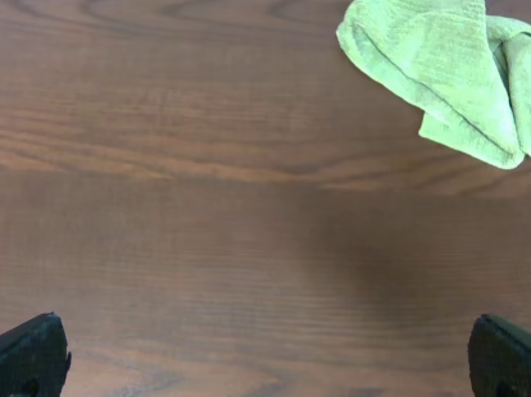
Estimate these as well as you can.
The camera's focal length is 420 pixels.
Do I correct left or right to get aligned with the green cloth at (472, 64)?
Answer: right
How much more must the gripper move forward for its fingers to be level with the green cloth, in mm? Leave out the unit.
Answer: 372
